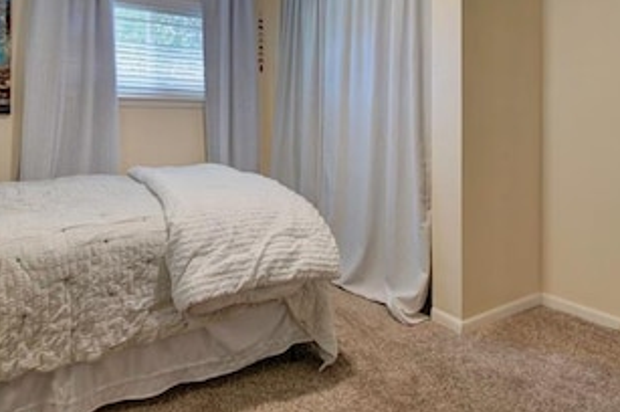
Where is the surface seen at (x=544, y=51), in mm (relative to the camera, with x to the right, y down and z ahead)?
(1319, -898, 2562)

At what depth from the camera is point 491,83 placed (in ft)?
7.86

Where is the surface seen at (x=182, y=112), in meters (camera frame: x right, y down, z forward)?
(-0.98, -0.74, 3.40)

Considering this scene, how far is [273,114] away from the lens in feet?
12.4

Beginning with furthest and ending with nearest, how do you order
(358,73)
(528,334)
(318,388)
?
(358,73), (528,334), (318,388)

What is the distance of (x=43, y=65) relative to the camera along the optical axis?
272cm

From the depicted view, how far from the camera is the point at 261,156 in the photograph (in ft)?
12.6

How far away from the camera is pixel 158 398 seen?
1.87 m

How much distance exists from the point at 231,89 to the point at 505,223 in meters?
2.12

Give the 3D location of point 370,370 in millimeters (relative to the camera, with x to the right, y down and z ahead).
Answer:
(244, 650, 2113)

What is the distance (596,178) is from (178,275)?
6.99 ft

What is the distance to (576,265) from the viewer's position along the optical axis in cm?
264

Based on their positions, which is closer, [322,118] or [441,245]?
[441,245]

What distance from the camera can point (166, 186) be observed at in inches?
77.8

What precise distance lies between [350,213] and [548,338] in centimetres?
127

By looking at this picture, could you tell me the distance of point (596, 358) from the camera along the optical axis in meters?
2.25

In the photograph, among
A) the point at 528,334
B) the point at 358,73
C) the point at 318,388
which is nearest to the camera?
the point at 318,388

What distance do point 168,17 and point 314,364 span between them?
2554 millimetres

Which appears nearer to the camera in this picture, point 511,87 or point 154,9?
point 511,87

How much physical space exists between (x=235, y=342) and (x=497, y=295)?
1441mm

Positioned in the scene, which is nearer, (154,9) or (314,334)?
(314,334)

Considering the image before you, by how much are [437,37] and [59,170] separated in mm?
2441

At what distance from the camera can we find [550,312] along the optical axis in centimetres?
274
